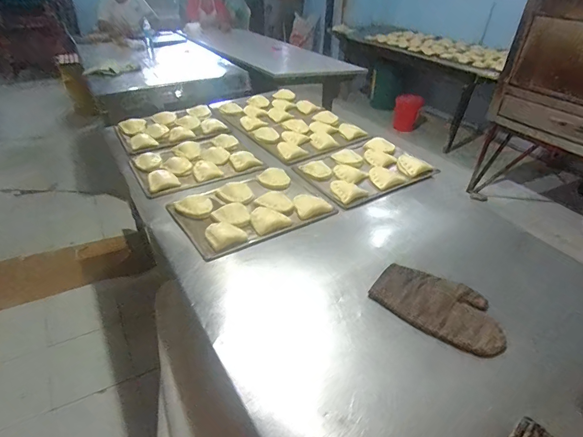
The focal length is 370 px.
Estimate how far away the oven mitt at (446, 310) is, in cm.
86.3
